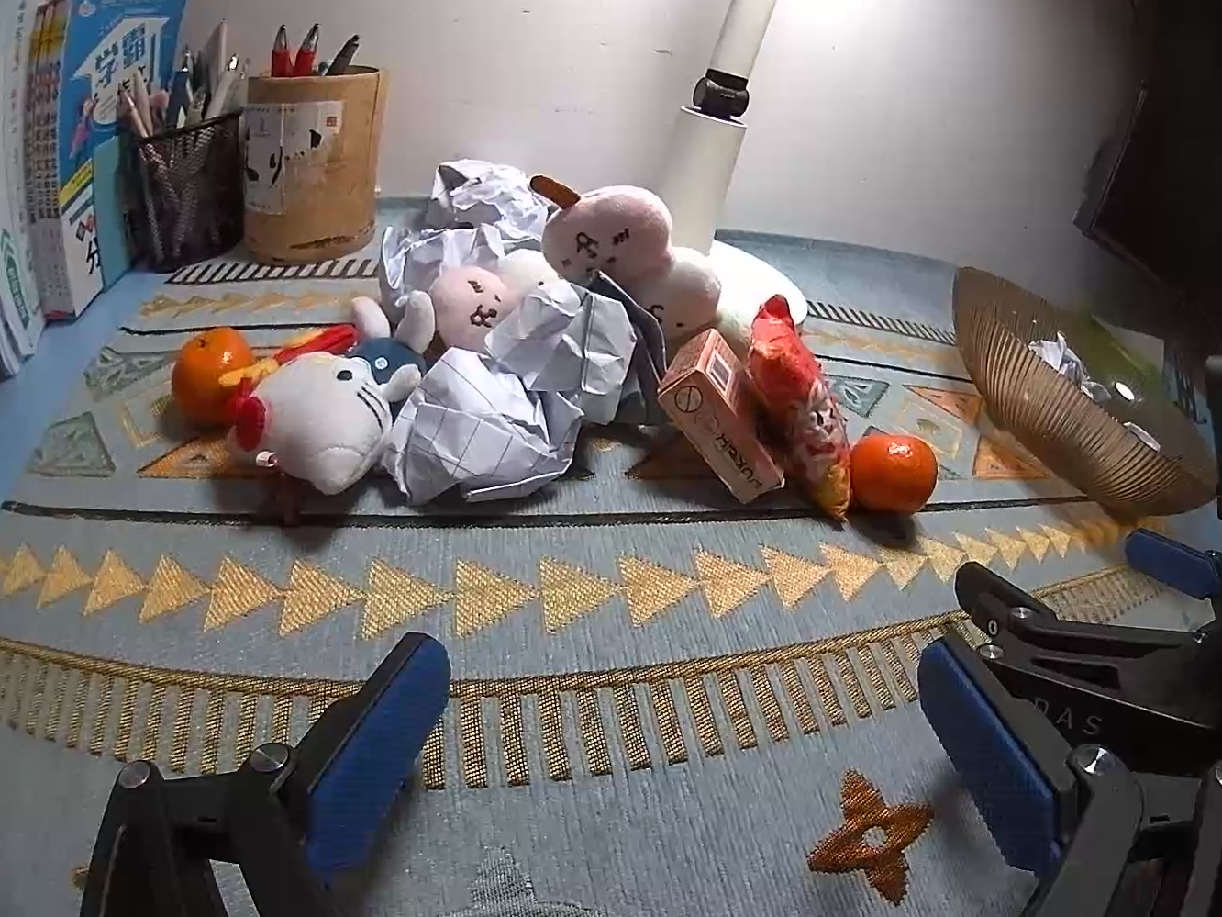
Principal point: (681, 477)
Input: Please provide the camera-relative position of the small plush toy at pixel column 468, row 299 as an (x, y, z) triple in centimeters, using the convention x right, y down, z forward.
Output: (-8.5, -7.1, 20.8)
